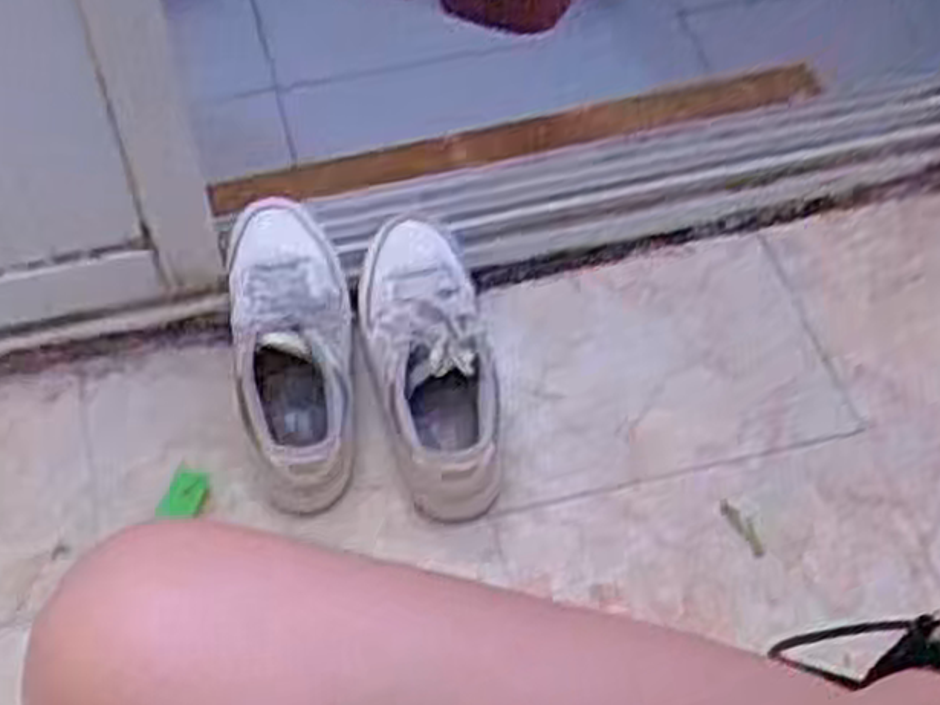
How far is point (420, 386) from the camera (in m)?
0.90
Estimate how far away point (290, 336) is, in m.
0.91
